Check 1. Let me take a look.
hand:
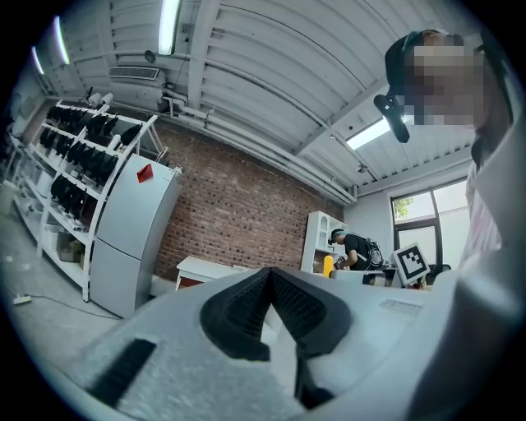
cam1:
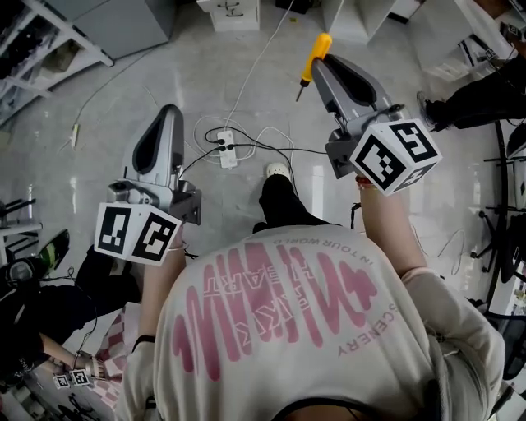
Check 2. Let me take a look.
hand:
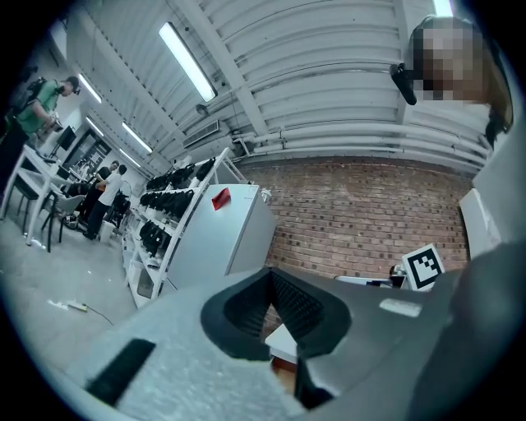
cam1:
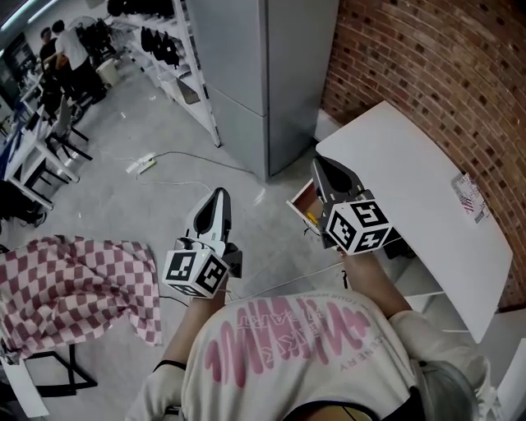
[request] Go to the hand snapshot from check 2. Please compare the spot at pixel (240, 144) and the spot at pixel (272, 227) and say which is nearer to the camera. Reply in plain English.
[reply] The spot at pixel (272, 227), it seems.
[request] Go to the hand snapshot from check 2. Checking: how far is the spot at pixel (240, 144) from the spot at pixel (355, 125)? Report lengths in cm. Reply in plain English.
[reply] 168 cm
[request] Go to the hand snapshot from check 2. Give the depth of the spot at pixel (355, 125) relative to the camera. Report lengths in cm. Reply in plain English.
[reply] I'd estimate 104 cm.
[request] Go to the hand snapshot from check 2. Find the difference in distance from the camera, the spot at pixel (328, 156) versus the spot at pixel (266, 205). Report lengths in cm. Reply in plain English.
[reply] By about 55 cm.
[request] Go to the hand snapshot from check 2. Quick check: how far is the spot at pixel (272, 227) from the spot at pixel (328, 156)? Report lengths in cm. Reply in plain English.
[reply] 127 cm
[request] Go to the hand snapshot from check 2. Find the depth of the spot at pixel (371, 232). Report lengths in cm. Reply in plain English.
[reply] Somewhere near 91 cm.
